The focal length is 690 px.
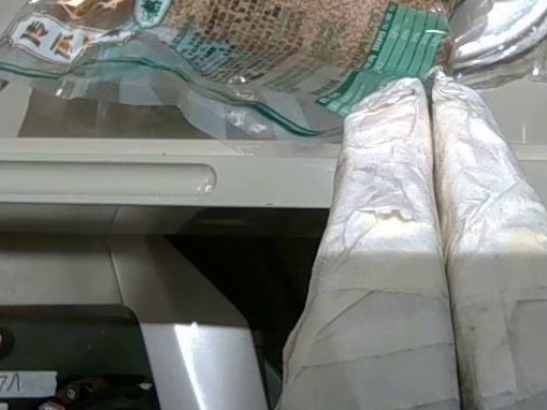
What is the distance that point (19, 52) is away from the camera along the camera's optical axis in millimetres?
273

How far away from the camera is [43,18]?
0.915 ft

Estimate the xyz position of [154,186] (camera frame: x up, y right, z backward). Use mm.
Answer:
(6, -34, -209)

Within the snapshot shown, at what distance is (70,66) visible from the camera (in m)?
0.27

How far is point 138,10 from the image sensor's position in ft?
0.91

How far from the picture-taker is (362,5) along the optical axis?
0.26 m

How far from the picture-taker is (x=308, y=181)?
200 millimetres

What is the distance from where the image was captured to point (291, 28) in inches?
10.50

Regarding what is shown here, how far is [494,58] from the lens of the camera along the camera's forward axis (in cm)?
30.4

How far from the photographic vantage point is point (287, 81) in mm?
245

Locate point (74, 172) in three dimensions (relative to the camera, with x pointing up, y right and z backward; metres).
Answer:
(0.010, -0.056, -0.210)

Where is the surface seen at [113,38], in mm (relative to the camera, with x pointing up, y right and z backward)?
(64, -61, -274)
